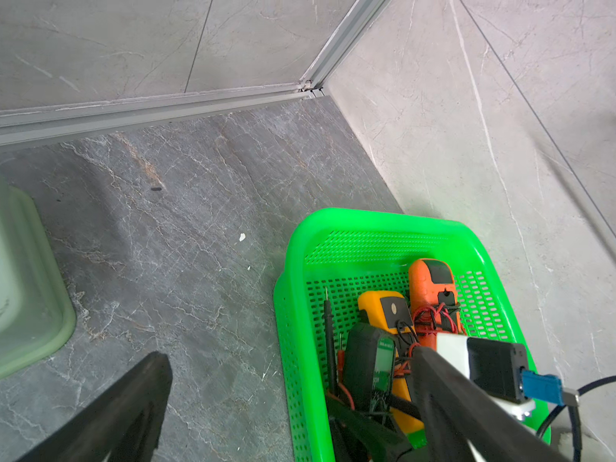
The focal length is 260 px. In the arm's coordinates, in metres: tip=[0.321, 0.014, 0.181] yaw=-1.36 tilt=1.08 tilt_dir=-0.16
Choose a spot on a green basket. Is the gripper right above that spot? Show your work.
Green basket: at (352, 251)
Spot straight below the gripper: (178, 369)
Error right in the image ≈ 0.162 m
Error up in the image ≈ 0.116 m
Image right, in the arm's axes = (cos(yaw), sin(yaw)) = (cos(-1.36), sin(-1.36)) = (0.209, -0.978)
Image up, in the arm's axes = (-sin(yaw), cos(yaw)) = (0.978, 0.209)
Move = error right × image right + error up × image up = 0.162 × (0.209, -0.978) + 0.116 × (0.978, 0.209) = (0.147, -0.134) m
Goal = tip + move = (0.321, 0.014) + (0.147, -0.134) = (0.468, -0.120) m
Length of the move = √(0.147² + (-0.134)²) = 0.199 m
Lined up (within 0.02 m)? 0.199 ≥ 0.02, so no
